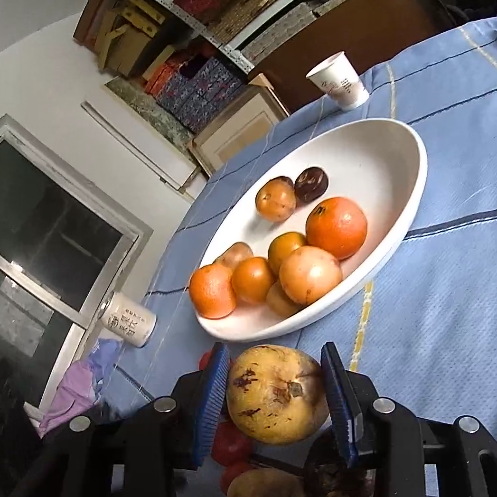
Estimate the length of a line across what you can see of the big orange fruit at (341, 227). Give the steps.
Actual size ≈ 4.2 cm
Opposite edges: (310, 212), (365, 240)
Size in pixels = √((365 - 310)² + (240 - 212)²) = 62 px
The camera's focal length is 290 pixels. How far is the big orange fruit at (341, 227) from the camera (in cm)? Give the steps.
Depth = focal length × actual size / size in pixels = 290 × 4.2 / 62 = 19.6 cm
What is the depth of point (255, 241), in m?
0.339
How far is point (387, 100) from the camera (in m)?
0.333
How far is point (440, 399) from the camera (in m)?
0.118
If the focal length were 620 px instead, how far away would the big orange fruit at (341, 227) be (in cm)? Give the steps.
Depth = focal length × actual size / size in pixels = 620 × 4.2 / 62 = 42.0 cm
